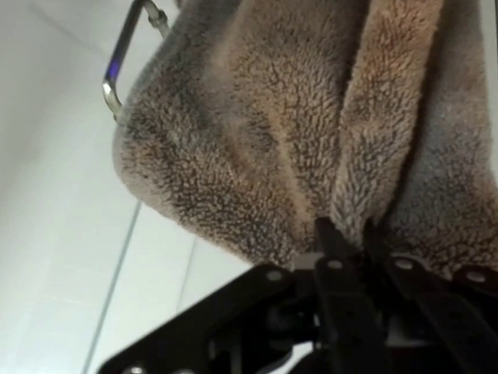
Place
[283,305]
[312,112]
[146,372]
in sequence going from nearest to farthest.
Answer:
1. [146,372]
2. [283,305]
3. [312,112]

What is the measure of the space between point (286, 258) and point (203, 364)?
68 mm

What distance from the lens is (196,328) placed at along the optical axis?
9.8 cm

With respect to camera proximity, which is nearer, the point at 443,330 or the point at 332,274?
the point at 443,330

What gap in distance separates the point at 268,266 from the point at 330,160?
0.050 m

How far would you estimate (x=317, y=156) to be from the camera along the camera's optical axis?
154 mm

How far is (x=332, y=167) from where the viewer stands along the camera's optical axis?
0.500 ft

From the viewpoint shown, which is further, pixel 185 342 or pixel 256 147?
pixel 256 147

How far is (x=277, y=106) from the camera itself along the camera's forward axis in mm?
164

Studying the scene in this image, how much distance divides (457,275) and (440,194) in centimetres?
3.6

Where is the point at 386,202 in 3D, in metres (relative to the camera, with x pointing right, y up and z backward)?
(0.048, -0.005, -0.147)

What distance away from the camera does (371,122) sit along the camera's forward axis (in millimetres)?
148

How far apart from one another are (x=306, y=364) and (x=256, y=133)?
3.82 inches

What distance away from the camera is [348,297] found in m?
0.102

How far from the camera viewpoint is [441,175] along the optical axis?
14.8cm

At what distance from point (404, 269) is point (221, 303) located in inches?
2.15

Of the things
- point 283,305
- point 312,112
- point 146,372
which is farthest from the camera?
point 312,112

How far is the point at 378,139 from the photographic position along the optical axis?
146mm

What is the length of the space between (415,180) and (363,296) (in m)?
0.064

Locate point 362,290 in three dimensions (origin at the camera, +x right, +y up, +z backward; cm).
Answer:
(2.9, -2.6, -10.8)

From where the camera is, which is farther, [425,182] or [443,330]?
[425,182]

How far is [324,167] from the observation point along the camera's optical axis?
6.02 inches

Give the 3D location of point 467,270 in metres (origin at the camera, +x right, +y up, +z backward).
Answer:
(0.063, -0.024, -0.120)
